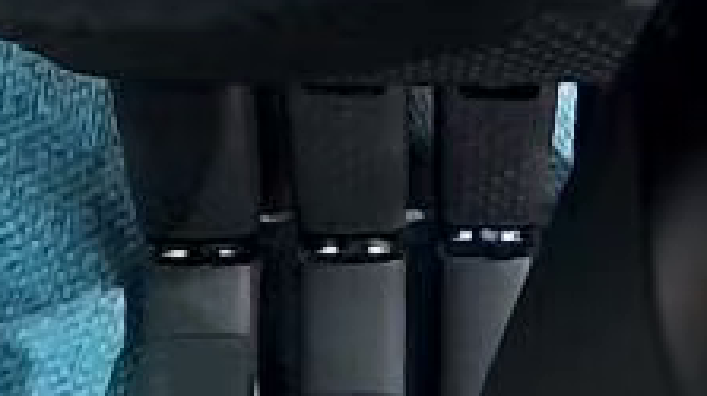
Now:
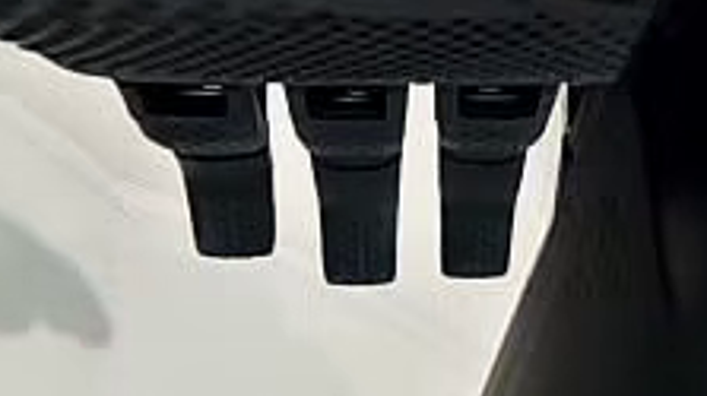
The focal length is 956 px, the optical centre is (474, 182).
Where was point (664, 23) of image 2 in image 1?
on the gripper
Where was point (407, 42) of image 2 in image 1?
on the gripper
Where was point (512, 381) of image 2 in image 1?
on the gripper
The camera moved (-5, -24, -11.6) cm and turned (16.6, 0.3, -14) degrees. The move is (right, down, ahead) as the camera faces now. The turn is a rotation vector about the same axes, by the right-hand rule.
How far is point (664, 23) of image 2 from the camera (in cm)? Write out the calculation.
In image 1: it moves with the camera, so can't triangulate
Estimated depth ≈ 6.7 cm
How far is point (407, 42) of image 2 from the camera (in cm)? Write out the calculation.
In image 1: it moves with the camera, so can't triangulate
Estimated depth ≈ 8.1 cm
